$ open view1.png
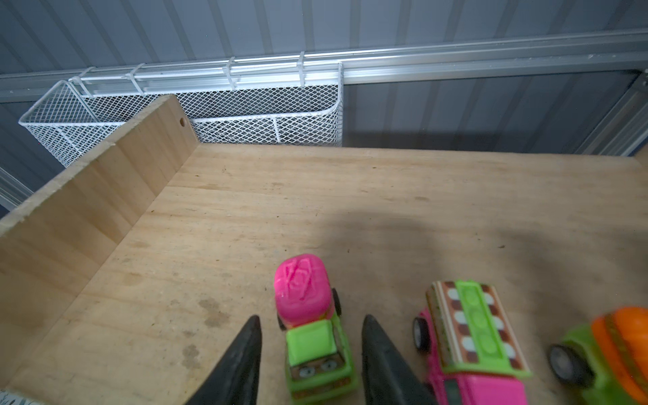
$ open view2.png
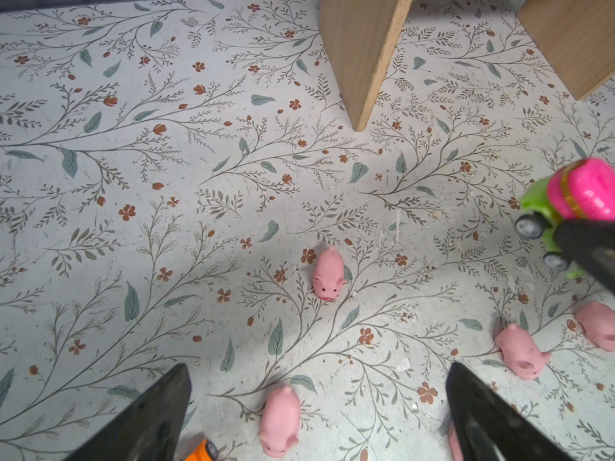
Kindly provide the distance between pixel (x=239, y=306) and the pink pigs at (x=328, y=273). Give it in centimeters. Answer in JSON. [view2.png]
{"result_cm": 9.3}
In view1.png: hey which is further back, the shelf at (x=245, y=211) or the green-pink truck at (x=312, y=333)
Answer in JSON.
{"result": "shelf"}
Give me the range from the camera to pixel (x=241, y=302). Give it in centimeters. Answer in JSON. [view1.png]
{"result_cm": 13.1}
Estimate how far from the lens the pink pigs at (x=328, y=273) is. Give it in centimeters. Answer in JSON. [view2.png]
{"result_cm": 25.0}
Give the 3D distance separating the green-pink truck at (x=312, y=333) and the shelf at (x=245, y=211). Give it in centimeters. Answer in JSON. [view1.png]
{"result_cm": 10.8}
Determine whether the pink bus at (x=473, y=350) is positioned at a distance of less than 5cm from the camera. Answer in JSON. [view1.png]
{"result": false}
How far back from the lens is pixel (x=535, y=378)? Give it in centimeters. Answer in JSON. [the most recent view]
{"result_cm": 25.4}
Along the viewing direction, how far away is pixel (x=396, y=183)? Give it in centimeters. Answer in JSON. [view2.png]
{"result_cm": 32.2}
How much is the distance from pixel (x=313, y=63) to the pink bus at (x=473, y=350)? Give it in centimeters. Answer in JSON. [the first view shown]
{"result_cm": 29.9}
